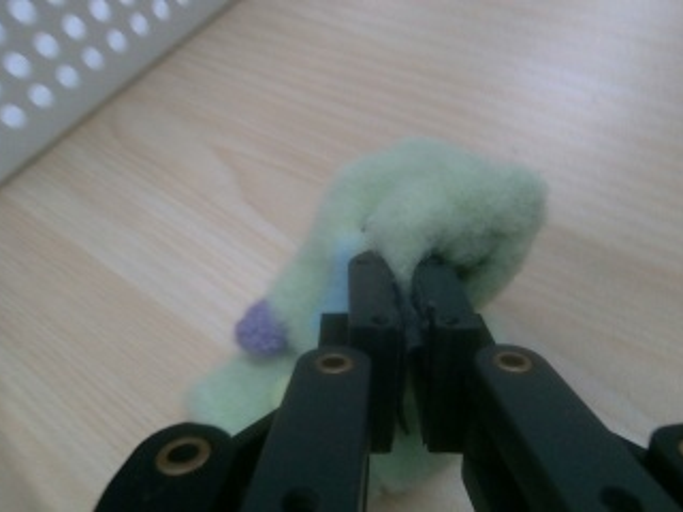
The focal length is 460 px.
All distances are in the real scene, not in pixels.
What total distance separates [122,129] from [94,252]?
71 mm

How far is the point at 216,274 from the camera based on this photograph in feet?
0.564

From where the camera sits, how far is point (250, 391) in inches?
5.48

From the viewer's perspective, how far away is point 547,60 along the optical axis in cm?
21.6

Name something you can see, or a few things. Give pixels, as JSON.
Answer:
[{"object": "fluffy pale-green sock", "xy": [434, 210]}]

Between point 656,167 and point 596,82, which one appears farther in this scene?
point 596,82

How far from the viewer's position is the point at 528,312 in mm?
151

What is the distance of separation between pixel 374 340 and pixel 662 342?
0.373ft

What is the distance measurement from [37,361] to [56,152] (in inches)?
4.14

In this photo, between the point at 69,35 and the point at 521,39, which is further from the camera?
the point at 521,39

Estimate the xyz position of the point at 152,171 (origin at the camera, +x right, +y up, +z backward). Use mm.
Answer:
(-83, 37, -204)

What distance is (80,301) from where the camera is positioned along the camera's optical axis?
17.2 cm

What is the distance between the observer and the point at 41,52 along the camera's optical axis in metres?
0.196

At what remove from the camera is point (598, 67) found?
8.26 inches

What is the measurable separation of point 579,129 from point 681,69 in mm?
63

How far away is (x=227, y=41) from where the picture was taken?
0.250 metres

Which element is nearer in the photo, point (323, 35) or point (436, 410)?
point (436, 410)

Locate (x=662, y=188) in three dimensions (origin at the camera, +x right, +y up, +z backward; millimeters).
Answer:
(121, 25, -171)
